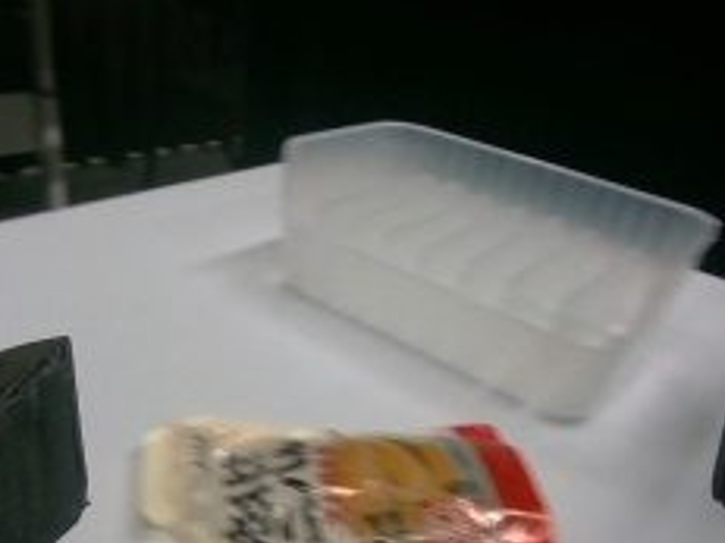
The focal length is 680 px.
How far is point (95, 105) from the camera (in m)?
2.30
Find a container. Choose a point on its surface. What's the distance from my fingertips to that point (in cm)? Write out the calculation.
Where the fingertips would meet: at (394, 391), depth ≈ 11.4 cm
Container: at (513, 262), depth ≈ 37.5 cm
Forward = object depth - fingertip depth = 37.5 - 11.4 = 26.1 cm
Right of the fingertips ≈ 8.8 cm
Down from the fingertips ≈ -5.4 cm
Distance = √(forward² + right² + down²) = √(26.1² + 8.8² + (-5.4)²) = 28.1 cm
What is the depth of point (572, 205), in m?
0.45
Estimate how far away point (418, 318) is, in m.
0.38
